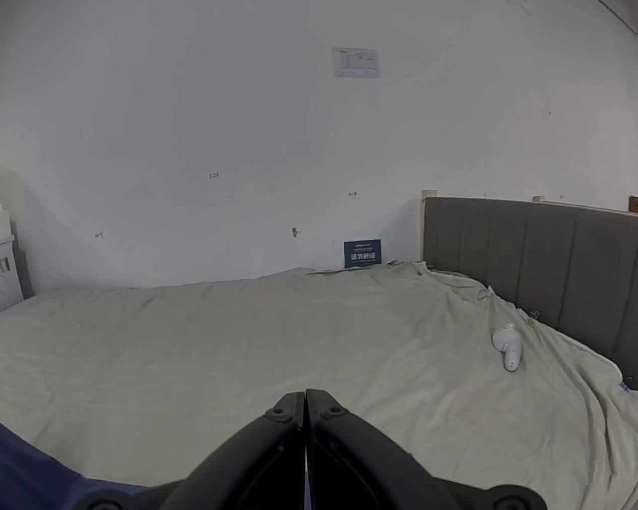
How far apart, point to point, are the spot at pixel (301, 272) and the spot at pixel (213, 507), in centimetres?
117.1 cm

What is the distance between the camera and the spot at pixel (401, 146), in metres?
1.246 m

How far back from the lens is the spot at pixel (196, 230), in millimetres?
1200 mm

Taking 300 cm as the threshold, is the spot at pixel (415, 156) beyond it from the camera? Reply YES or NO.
NO

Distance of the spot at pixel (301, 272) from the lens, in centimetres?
121.0 cm

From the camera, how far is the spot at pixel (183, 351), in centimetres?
58.3 cm

